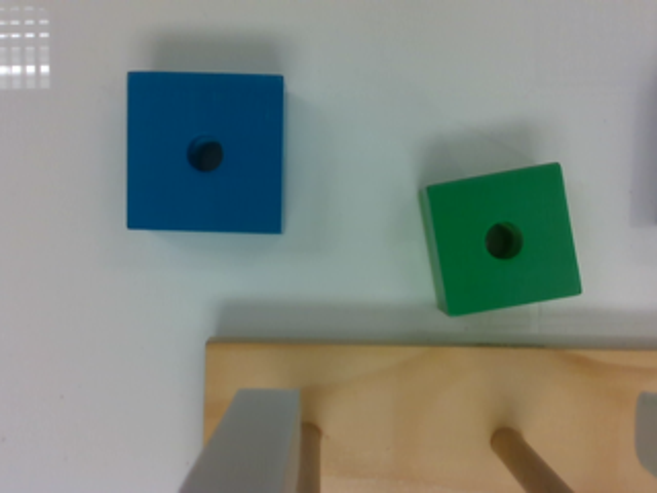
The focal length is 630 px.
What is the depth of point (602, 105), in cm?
30.6
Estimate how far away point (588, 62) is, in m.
0.30
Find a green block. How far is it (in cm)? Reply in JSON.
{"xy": [501, 239], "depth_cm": 30.1}
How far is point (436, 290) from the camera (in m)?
0.30
